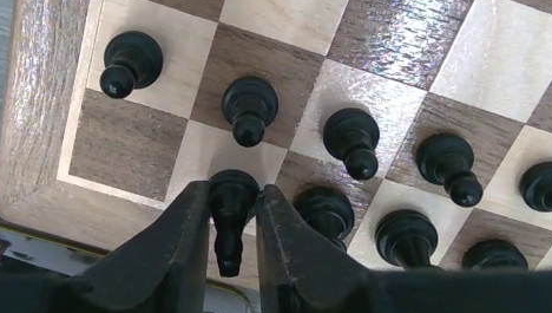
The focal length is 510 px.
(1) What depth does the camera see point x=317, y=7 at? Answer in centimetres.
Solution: 13.2
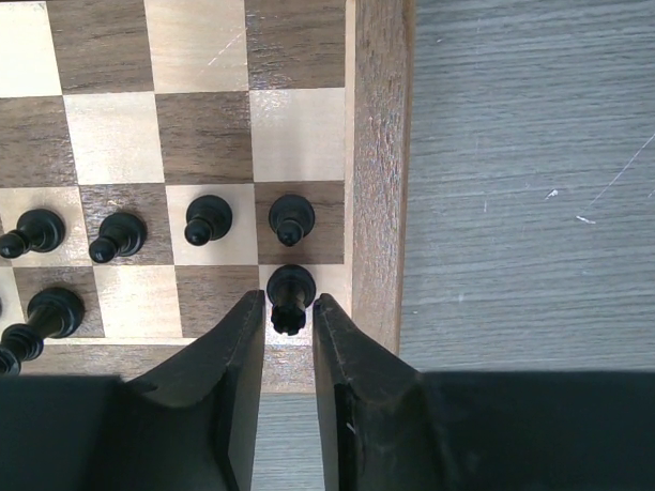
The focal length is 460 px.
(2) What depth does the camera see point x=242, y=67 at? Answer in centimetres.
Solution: 14.4
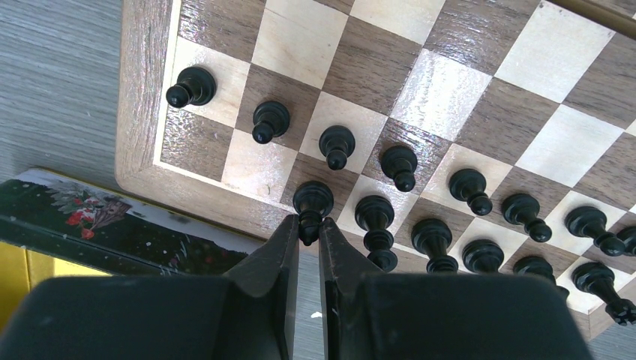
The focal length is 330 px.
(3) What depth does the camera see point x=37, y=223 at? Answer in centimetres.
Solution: 15.8
